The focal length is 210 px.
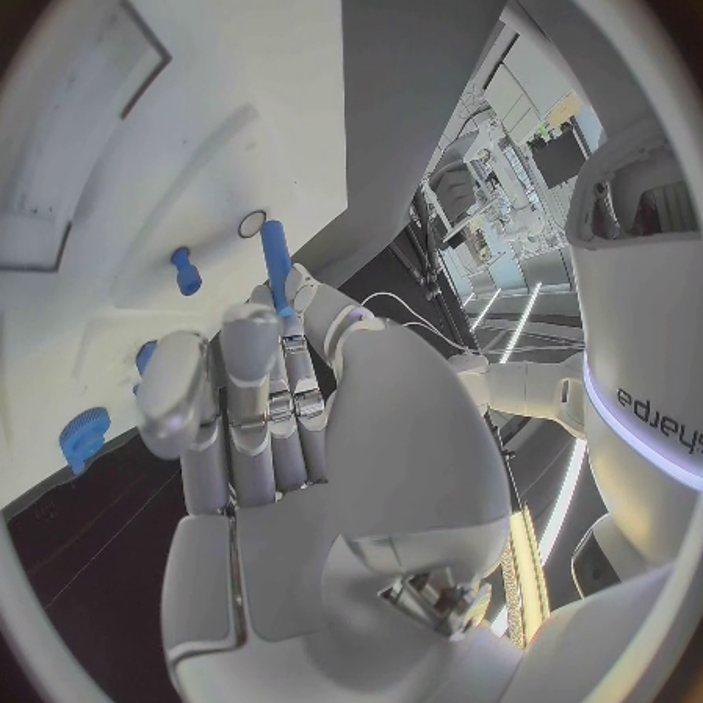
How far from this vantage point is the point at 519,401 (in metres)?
0.348

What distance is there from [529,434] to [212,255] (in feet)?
13.672

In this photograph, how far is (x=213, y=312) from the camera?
0.617 ft

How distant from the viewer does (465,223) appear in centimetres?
263.0

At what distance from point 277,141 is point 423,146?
8.07 inches

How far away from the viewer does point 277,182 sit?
11.7 cm

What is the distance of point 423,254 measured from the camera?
2.212ft

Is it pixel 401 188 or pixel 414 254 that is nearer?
pixel 401 188

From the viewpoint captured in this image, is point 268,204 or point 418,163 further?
point 418,163

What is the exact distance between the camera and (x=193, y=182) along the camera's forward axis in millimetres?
70

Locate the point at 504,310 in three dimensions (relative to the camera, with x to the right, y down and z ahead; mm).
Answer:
(3015, -650, 3517)

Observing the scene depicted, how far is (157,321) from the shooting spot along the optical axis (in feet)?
0.391

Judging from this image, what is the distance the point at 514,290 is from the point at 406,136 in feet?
15.247

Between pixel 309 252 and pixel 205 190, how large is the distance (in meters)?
0.187

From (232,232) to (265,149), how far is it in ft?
0.170

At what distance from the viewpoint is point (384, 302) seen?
25.58 inches

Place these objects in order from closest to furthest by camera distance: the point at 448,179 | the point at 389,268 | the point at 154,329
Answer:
the point at 154,329, the point at 389,268, the point at 448,179

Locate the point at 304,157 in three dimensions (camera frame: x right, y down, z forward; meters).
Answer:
(-0.030, -0.102, 0.115)

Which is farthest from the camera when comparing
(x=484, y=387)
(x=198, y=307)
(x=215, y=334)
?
(x=484, y=387)

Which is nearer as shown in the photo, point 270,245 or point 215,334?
point 270,245

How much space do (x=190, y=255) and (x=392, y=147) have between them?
194 millimetres

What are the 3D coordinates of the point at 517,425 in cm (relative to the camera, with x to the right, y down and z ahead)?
(301.3, 104.8, 307.3)

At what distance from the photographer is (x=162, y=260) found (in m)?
0.087
